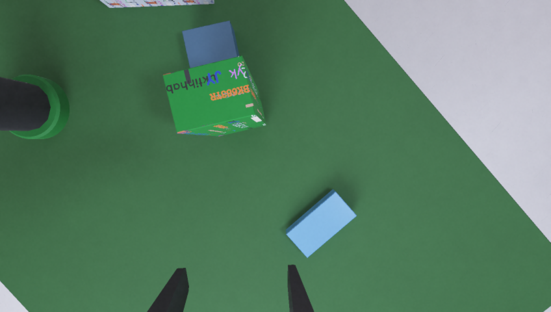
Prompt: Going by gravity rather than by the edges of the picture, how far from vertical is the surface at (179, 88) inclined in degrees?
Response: 90 deg

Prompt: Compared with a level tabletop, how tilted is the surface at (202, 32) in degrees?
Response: 0 deg

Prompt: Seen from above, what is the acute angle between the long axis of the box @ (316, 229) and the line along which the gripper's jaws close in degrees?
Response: 41 deg

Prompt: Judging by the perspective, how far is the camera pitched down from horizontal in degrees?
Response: 86 deg

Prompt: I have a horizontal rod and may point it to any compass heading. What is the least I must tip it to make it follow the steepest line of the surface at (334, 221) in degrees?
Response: 0 deg

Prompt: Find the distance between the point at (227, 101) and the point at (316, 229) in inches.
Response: 9 inches

